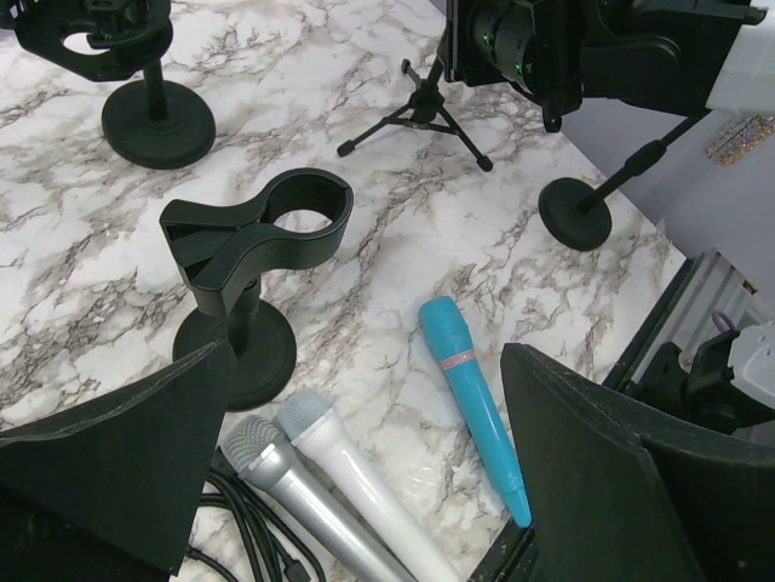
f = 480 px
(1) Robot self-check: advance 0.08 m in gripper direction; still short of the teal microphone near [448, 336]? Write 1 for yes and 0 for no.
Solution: 1
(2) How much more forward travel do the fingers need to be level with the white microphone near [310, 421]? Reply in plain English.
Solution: 0.093 m more.
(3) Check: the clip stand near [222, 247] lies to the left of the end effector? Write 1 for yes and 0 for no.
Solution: 1
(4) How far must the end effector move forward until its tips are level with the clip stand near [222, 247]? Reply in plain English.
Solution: It's 0.084 m.
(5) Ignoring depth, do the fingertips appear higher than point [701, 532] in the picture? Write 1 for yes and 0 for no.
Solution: 1.
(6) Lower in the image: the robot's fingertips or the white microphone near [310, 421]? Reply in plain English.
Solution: The white microphone near [310, 421] is lower in the image.
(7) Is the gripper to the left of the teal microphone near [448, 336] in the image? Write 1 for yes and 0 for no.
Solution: 1
